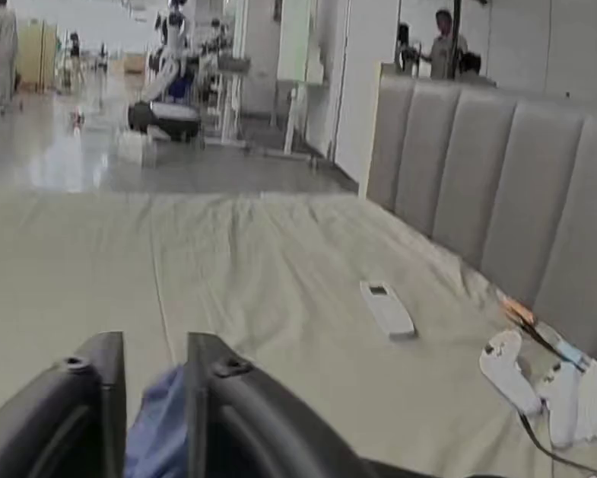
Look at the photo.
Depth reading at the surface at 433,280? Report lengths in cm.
95.7
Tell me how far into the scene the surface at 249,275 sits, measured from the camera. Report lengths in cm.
87.8
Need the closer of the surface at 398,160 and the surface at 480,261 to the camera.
surface at 480,261
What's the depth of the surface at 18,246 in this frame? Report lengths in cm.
77.1
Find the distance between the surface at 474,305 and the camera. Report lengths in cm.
86.7
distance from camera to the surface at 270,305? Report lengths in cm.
78.1
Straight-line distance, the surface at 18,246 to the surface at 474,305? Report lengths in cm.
95.1
